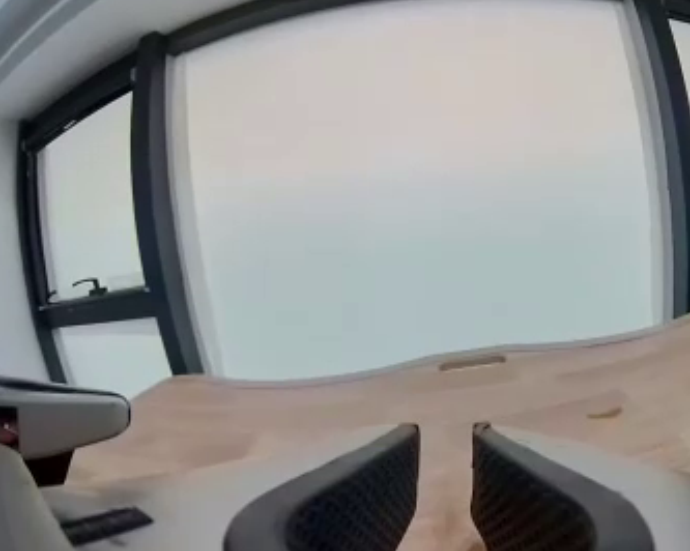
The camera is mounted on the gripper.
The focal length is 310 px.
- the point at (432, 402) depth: 41.3 cm
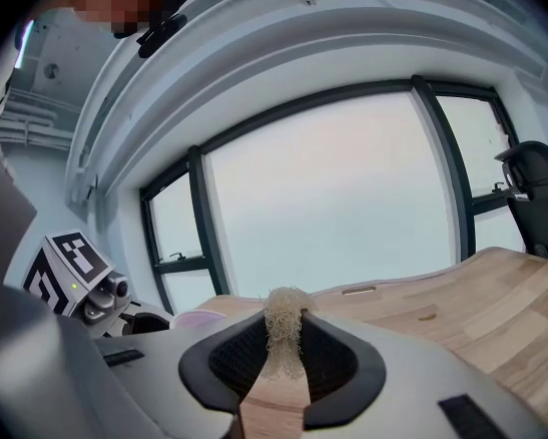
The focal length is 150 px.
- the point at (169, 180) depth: 118.3 cm
